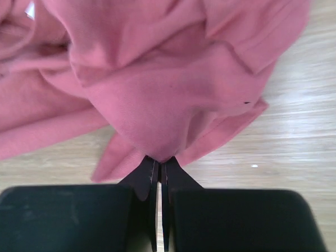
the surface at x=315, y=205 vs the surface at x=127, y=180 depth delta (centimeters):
10
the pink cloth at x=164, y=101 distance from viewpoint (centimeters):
14
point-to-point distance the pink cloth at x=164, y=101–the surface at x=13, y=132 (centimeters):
13
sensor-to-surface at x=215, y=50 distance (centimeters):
16
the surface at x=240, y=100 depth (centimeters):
17
